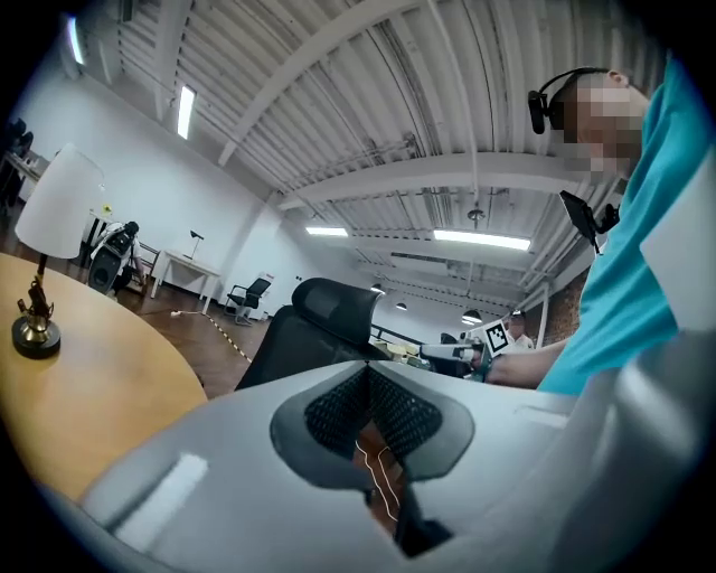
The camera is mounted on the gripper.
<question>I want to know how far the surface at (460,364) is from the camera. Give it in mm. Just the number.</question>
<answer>273</answer>
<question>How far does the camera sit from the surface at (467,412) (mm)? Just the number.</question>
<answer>51</answer>
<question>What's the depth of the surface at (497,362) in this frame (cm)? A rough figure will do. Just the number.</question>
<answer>26</answer>
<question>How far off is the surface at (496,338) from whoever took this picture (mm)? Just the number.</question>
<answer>275</answer>
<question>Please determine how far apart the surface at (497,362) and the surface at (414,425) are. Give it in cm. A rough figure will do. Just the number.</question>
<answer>32</answer>
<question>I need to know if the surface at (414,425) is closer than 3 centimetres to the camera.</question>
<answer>no</answer>
